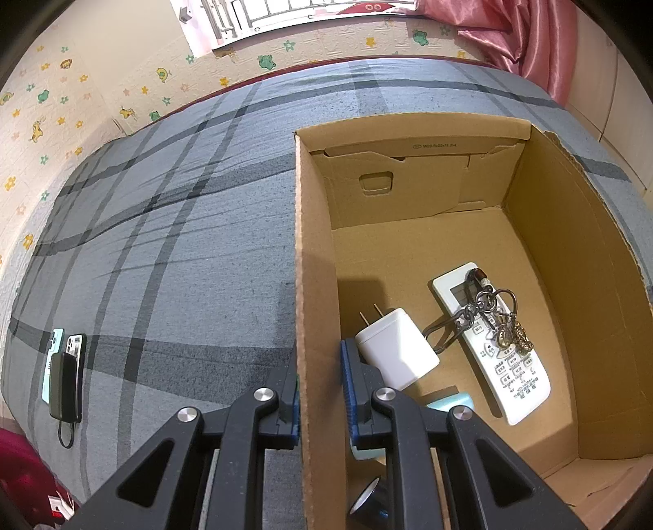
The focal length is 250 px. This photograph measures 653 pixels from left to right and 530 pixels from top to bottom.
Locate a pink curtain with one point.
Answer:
(530,41)

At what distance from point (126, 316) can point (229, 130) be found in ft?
1.418

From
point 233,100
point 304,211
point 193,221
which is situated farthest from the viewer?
point 233,100

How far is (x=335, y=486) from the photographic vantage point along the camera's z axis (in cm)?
8.3

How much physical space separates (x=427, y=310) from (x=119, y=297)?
39.0 cm

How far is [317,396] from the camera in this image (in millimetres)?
87

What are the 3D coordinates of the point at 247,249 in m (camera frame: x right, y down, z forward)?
(-0.082, -0.036, 0.268)

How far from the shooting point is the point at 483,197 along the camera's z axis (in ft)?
0.702

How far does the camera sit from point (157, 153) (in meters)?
0.509

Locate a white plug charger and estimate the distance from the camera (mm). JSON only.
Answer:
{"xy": [396, 355], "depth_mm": 157}

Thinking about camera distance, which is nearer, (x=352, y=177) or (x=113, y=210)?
(x=352, y=177)

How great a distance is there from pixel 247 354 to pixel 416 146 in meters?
0.226

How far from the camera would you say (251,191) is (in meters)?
0.323

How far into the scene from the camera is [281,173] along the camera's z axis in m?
0.328

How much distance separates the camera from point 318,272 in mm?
122

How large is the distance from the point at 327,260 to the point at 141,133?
1046 millimetres

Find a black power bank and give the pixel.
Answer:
(63, 379)

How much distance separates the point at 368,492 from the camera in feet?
0.378

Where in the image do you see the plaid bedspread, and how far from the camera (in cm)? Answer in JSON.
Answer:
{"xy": [163, 245], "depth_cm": 31.0}

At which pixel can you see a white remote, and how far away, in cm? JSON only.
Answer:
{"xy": [494, 347], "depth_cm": 14.4}

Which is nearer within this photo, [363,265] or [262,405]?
[262,405]

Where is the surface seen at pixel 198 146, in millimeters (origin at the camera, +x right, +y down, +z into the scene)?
(-276, -302, 452)

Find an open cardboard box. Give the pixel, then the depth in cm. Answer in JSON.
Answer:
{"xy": [408, 245], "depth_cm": 22.5}
